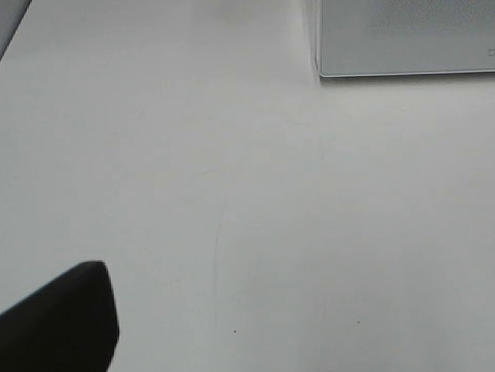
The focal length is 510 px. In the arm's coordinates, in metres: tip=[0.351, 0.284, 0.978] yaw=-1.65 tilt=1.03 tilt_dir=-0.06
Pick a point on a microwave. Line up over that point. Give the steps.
Microwave: pixel (394, 9)
Where the gripper would land: below the image
Error right in the image ≈ 0.072 m
Error up in the image ≈ 0.377 m
Image right, in the arm's axes = (cos(yaw), sin(yaw)) = (cos(-1.65), sin(-1.65)) = (-0.079, -0.997)
Image up, in the arm's axes = (-sin(yaw), cos(yaw)) = (0.997, -0.079)
Move = error right * image right + error up * image up = 0.072 * (-0.079, -0.997) + 0.377 * (0.997, -0.079) = (0.370, -0.102) m
Target = tip + move = (0.351, 0.284) + (0.370, -0.102) = (0.721, 0.182) m
Distance to move = sqrt(0.370^2 + (-0.102)^2) = 0.384 m
Lined up already (within 0.02 m)? 0.384 >= 0.02, so no
